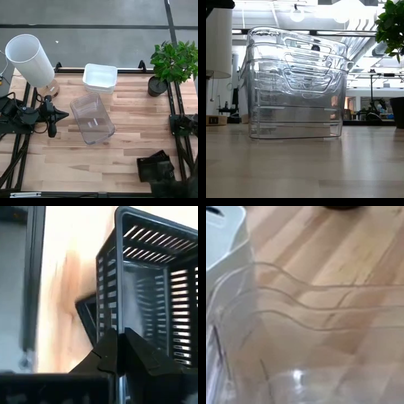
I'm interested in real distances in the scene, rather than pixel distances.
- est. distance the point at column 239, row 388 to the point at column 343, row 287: 173 mm
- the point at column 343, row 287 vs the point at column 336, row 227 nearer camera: The point at column 343, row 287
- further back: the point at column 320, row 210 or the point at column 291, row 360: The point at column 320, row 210
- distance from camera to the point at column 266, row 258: 584 mm
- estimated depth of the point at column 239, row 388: 437 mm
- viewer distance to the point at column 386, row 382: 422 mm
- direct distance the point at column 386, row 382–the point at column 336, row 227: 281 mm
